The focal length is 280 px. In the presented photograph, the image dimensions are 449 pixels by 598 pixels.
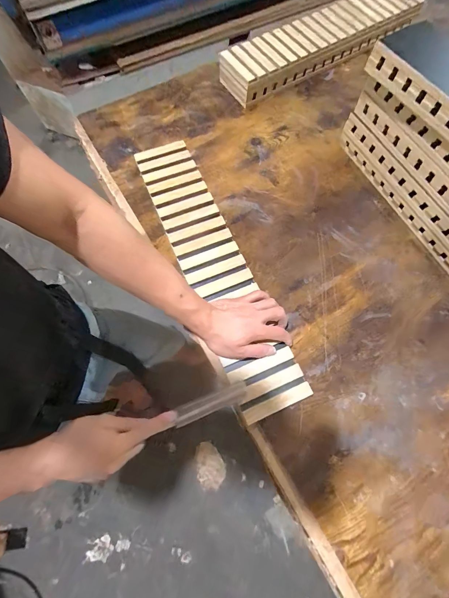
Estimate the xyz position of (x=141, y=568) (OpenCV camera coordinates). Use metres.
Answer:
(-0.313, 1.013, 1.083)

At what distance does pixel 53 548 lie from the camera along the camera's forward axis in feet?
3.608

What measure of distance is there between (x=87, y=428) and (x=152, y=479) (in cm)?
104.3

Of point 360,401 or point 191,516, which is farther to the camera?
point 191,516

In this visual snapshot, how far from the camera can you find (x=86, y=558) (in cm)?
108.9

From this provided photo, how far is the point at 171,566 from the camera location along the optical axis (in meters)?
1.094

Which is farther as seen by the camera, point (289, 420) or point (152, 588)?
point (152, 588)

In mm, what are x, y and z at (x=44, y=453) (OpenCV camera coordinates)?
(-214, 183, 342)

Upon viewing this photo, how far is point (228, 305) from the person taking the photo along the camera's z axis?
0.459 meters

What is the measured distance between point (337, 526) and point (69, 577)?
3.977ft

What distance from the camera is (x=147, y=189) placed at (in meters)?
0.583

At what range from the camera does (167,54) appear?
4.903 feet

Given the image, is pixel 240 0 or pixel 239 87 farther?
pixel 240 0

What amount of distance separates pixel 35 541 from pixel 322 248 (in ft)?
4.865

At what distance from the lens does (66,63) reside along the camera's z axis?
1444 millimetres

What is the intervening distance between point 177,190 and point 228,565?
52.97 inches

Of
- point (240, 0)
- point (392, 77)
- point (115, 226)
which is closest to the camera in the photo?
point (115, 226)

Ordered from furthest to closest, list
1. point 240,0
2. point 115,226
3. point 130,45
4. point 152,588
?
1. point 130,45
2. point 240,0
3. point 152,588
4. point 115,226

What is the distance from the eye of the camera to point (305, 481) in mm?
413

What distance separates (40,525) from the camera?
1133mm

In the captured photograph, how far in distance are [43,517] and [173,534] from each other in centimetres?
52.1

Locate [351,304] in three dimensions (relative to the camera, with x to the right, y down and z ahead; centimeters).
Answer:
(23.0, 0.9, 51.4)

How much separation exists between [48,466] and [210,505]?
1.037 meters
